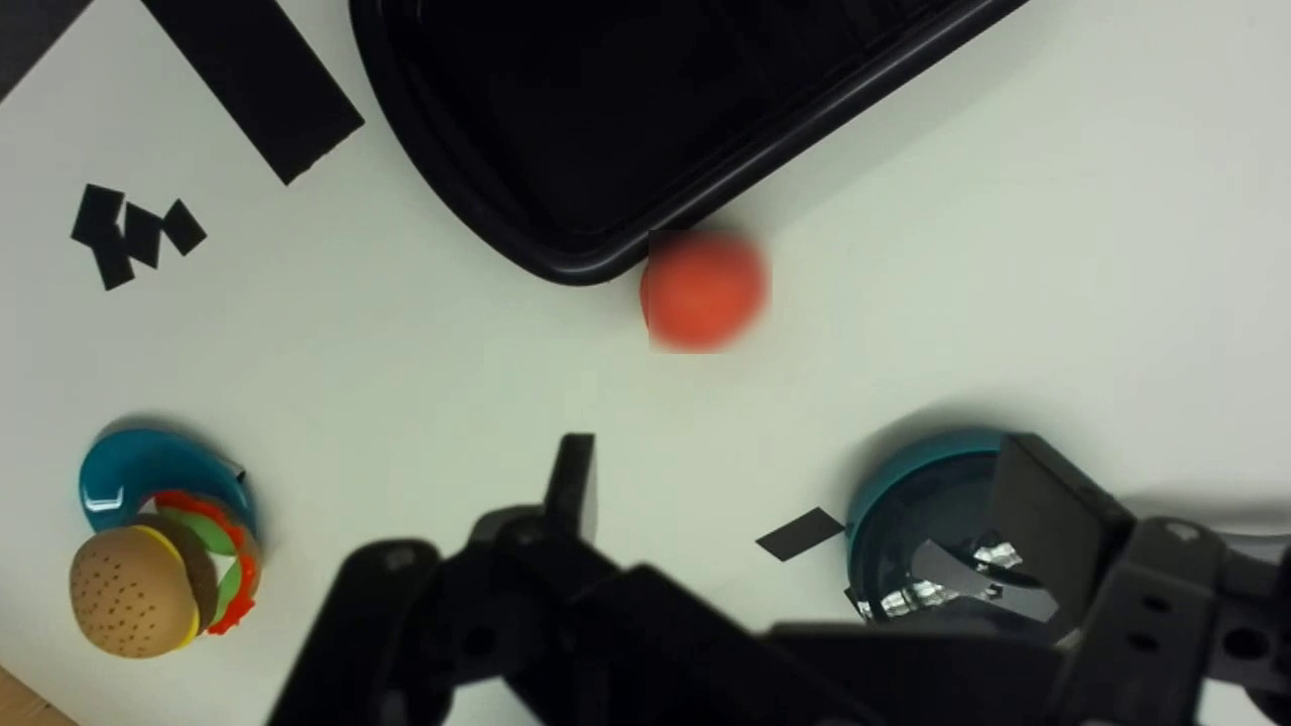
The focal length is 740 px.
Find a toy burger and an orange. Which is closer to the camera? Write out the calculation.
Toy burger: at (136, 594), depth ≈ 34.3 cm
Orange: at (704, 293), depth ≈ 28.1 cm
Comparison: 28.1 < 34.3
Closer to the camera: orange
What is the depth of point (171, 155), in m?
0.34
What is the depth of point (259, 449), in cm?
38.9
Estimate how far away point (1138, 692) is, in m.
0.07
